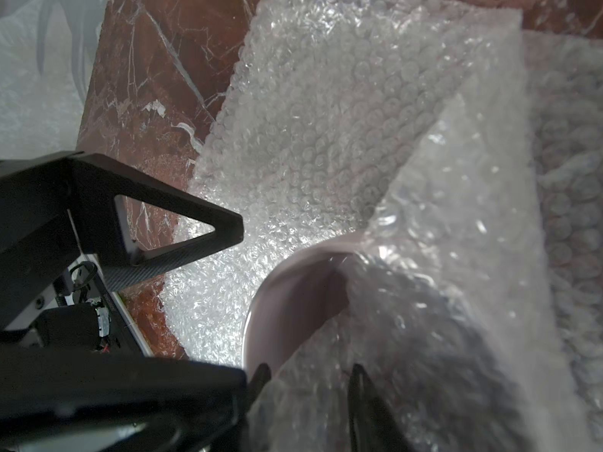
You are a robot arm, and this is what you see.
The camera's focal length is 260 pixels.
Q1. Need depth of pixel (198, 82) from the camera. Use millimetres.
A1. It's about 270 millimetres away.

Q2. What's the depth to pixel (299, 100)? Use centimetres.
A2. Roughly 19.9 centimetres from the viewpoint.

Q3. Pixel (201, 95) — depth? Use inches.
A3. Roughly 10.5 inches from the viewpoint.

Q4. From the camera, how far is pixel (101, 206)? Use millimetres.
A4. Its depth is about 124 millimetres.

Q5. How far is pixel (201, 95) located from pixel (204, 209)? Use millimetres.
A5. 186 millimetres

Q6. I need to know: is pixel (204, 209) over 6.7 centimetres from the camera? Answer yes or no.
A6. yes

